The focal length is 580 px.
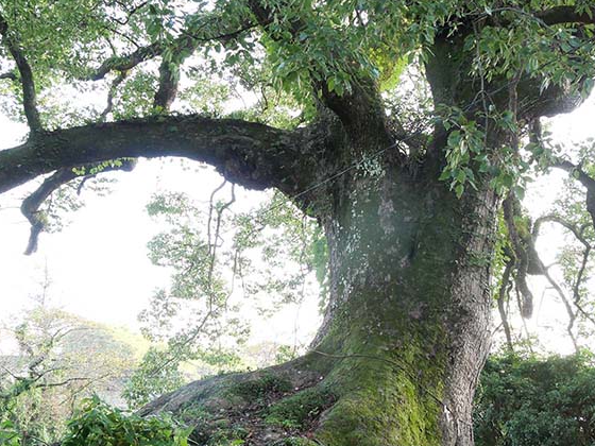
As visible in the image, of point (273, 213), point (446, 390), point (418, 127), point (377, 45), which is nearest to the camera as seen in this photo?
point (377, 45)

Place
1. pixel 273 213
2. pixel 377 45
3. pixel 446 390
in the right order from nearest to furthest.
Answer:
1. pixel 377 45
2. pixel 446 390
3. pixel 273 213

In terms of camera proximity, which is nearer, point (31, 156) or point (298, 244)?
point (31, 156)

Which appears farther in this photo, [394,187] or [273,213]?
[273,213]

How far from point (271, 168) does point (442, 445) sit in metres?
3.67

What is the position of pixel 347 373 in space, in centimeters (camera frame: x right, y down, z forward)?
(47, 141, 540)

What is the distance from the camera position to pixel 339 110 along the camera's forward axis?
6.41 meters

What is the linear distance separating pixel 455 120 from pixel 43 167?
4933 mm

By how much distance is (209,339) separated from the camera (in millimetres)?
10974

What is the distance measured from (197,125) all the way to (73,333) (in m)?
22.6

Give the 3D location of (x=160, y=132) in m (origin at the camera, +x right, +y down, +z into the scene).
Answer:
(-1.60, -1.06, 7.04)

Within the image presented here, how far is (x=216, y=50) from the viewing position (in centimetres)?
448

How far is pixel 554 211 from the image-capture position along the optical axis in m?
11.0

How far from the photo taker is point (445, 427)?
17.8 feet

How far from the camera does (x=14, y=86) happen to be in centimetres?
965

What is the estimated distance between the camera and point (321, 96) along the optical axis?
614 cm

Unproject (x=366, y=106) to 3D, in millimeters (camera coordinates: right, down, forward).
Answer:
(762, -1282, 6467)

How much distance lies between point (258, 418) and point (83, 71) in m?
5.52

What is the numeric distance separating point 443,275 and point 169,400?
120 inches

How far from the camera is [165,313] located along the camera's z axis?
1214 centimetres

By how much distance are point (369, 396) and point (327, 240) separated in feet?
8.59

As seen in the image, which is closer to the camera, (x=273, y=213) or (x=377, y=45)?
(x=377, y=45)

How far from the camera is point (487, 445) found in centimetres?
786
